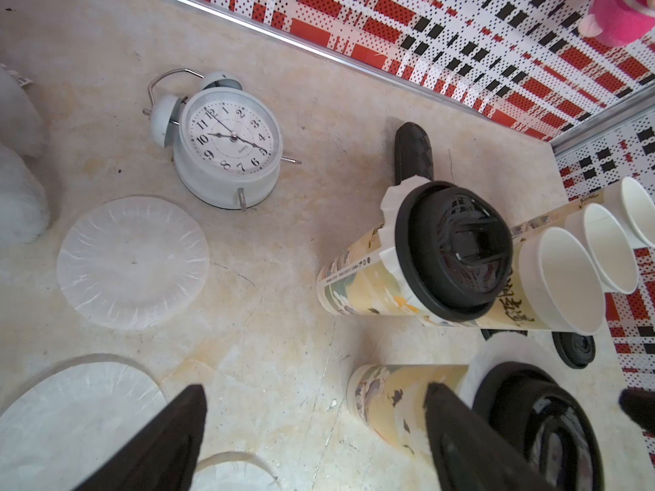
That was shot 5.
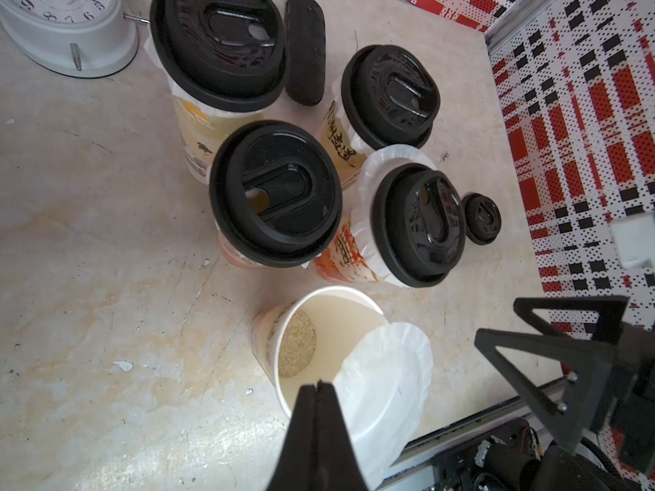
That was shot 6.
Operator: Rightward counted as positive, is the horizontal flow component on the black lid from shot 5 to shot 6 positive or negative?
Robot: negative
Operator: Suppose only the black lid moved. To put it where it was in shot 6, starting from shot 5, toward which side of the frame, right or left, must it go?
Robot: left
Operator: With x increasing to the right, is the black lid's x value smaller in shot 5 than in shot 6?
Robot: no
